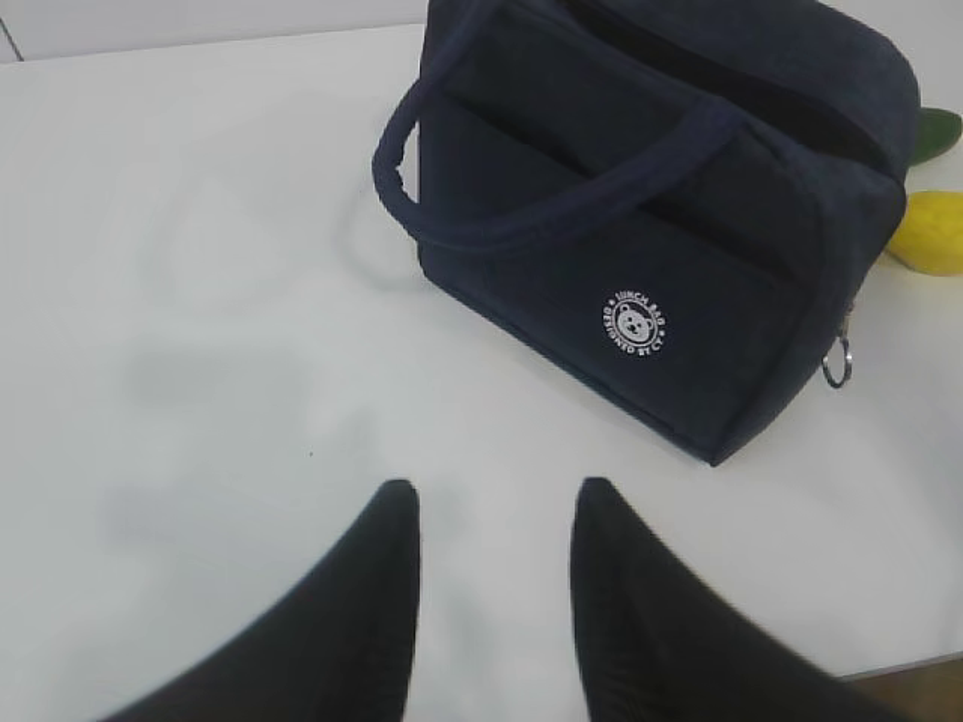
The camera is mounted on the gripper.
For the white logo to get to the lemon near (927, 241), it must be dragged across the image to the right.
In the image, the lemon is, relative to the bag near (659, 187), on the right.
depth from camera, the bag near (659, 187) vs the lemon: closer
